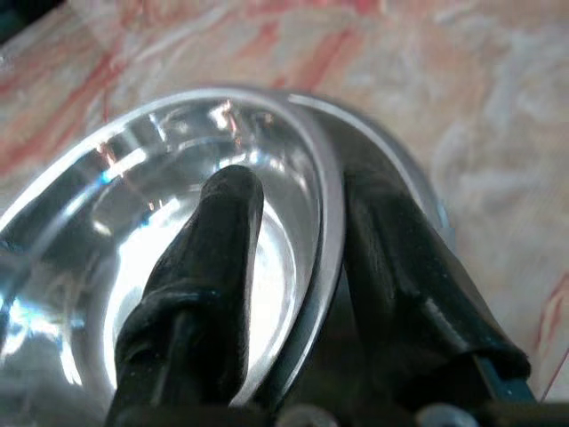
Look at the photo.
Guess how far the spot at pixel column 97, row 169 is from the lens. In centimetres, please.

16.5 centimetres

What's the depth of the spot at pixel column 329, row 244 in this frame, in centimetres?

7.9 centimetres

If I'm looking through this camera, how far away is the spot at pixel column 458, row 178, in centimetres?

14.8 centimetres

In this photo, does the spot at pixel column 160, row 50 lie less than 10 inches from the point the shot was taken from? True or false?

false

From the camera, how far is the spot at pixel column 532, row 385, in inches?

4.1 inches

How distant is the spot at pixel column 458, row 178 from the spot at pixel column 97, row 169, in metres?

0.159 metres

